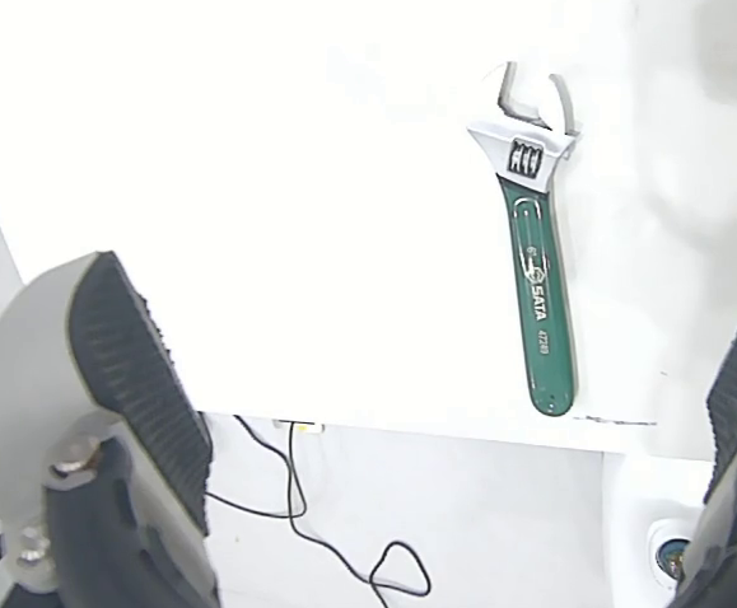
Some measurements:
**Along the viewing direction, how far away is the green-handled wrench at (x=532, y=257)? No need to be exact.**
It's about 10 in away.

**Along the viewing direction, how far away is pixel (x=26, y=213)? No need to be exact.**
It's about 15 in away.

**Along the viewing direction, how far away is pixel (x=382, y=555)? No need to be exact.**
It's about 51 in away.

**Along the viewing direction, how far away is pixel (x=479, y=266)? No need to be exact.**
It's about 10 in away.

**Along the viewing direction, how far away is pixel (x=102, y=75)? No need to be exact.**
It's about 12 in away.

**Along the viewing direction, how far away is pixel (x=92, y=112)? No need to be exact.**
It's about 13 in away.

